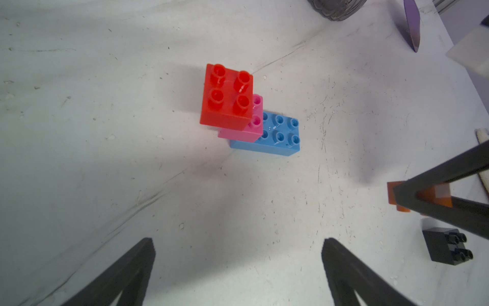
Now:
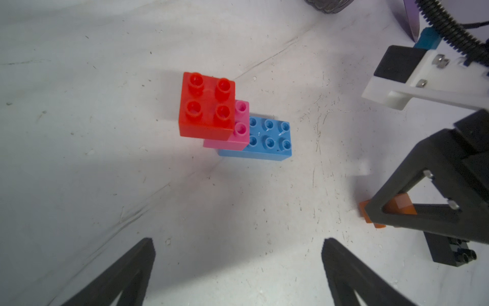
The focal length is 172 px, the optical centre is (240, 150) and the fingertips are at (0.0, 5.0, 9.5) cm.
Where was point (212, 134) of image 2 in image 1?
[230, 123]
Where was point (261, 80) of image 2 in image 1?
[271, 79]
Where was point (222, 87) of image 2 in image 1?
[242, 79]
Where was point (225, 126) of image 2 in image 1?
[243, 115]
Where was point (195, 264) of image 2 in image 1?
[206, 249]
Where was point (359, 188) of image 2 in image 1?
[361, 186]
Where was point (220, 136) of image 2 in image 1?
[237, 125]
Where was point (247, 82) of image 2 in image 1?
[258, 80]
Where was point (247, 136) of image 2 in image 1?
[261, 128]
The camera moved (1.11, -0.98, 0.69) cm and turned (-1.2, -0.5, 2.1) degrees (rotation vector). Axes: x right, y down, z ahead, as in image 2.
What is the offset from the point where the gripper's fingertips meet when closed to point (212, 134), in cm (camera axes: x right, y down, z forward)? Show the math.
In image 1: (230, 123)
Lens distortion: small
Without the rotation = (230, 123) rotated by (1.2, 0.5, -2.1) degrees = (230, 120)
Parallax in x = 230 - 212 = 18 px
Pixels from centre = 230 - 240 = -10 px
Depth = (focal length * move right - pixels from centre * move ahead) / parallax = (172 * 1.11 - (-10) * 0.69) / 18 = (190.92 - (-6.9)) / 18 = 197.82 / 18 = 11.0 cm
Right of the camera = (x - centre x) * depth / focal length = (212 - 240) * 11.0 / 172 = -1.8 cm
Down from the camera = (y - centre y) * depth / focal length = (134 - 150) * 11.0 / 172 = -1.0 cm
From the fingertips = (right, down, depth) - fingertips = (-1.8, -1.0, 11.0) - (0.0, 5.0, 9.5) = (-1.8, -6.0, 1.5) cm
Between the fingers? no
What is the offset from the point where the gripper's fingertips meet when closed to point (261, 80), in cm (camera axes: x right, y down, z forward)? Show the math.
In image 1: (271, 79)
Lens distortion: small
Without the rotation = (271, 79) rotated by (1.2, 0.5, -2.1) degrees = (270, 74)
Parallax in x = 270 - 261 = 9 px, too small to triangulate
Depth ~ 19.0 cm
Right of the camera ~ 2.4 cm
Down from the camera ~ -7.3 cm
From the fingertips = (right, down, depth) - fingertips = (2.4, -7.3, 19.0) - (0.0, 5.0, 9.5) = (2.4, -12.3, 9.5) cm
Between the fingers? no
